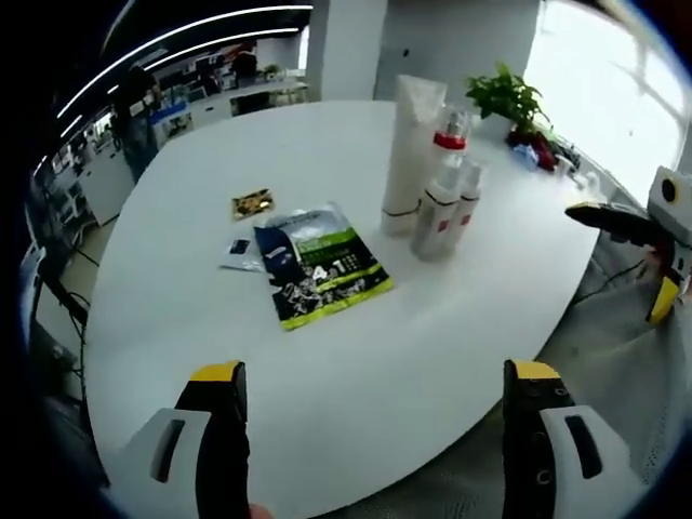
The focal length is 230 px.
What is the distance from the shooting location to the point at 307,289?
0.22 metres

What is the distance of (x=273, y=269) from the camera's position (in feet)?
0.75

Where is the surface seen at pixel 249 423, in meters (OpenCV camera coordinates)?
(-0.094, 0.125, 0.132)

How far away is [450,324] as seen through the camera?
21.2 cm

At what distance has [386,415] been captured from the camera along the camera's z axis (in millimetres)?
153

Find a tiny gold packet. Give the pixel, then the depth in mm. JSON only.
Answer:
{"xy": [252, 202], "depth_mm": 305}

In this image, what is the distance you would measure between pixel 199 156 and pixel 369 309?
597 mm

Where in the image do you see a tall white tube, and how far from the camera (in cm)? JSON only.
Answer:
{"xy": [411, 151], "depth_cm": 20.1}

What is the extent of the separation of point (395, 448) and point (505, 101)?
1046mm

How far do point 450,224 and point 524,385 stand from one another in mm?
190

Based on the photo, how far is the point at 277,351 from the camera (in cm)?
17.7

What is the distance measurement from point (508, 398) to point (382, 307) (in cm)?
15.5

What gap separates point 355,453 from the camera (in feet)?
0.43

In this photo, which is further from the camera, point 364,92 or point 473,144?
point 364,92

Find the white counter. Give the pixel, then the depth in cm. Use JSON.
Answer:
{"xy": [216, 324], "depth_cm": 18.1}

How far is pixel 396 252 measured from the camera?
0.27 metres

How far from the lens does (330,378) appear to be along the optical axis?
0.17 meters

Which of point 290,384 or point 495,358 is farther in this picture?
point 495,358

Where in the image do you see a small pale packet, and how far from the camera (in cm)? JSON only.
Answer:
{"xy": [240, 254], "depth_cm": 23.9}

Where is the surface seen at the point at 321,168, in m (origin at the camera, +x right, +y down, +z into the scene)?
(-0.084, -0.180, 0.386)

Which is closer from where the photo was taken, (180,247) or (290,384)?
(290,384)

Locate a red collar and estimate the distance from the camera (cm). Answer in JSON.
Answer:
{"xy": [449, 146], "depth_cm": 20.9}
